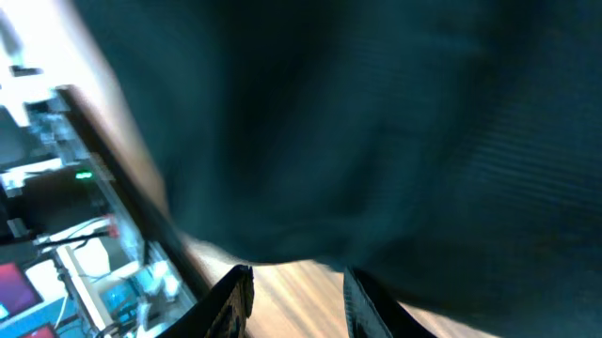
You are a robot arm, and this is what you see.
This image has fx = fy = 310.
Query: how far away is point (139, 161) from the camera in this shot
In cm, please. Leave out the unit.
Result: 27
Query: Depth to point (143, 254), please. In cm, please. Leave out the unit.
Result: 30
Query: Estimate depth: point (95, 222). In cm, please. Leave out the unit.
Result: 31
